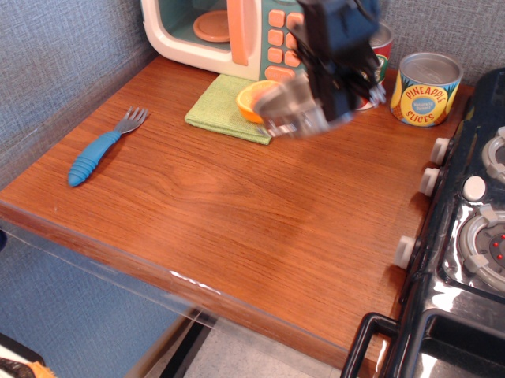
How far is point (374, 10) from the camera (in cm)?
33.5
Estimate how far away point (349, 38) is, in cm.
33.8
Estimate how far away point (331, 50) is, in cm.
33.6
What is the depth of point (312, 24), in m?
0.34
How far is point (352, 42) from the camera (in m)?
0.34
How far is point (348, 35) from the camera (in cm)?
33.6
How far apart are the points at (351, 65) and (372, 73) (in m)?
0.02
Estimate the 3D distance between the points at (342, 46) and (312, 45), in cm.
2.3
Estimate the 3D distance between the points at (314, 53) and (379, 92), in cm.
5.7
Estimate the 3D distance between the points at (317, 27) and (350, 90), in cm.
5.2
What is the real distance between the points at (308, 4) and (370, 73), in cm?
6.0
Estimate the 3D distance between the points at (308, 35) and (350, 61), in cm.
4.2
